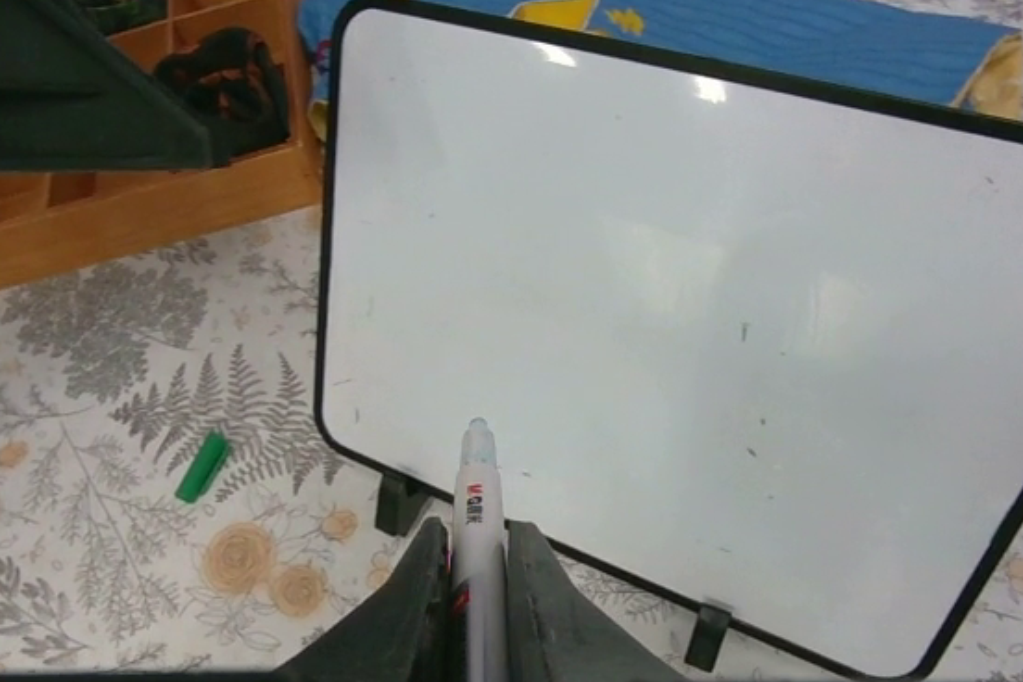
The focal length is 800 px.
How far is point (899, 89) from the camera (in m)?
0.452
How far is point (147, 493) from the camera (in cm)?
45.2
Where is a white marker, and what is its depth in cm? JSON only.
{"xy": [477, 516], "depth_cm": 14.2}
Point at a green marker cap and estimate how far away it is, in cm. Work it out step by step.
Position in the image: (201, 466)
Opposite edges: (186, 503), (223, 435)
Span in the image = sqrt((223 - 186)**2 + (503 - 435)**2) = 77 px
Actual span ~ 4.3 cm
Depth = focal length * actual span / span in the image = 800 * 4.3 / 77 = 44.7 cm
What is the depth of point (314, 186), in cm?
52.4
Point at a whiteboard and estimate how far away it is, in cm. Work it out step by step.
Position in the image: (732, 340)
Opposite edges: (673, 594), (777, 77)
Span in the image = sqrt((777 - 673)**2 + (594 - 77)**2) = 527 px
Actual span ~ 20.6 cm
Depth = focal length * actual span / span in the image = 800 * 20.6 / 527 = 31.3 cm
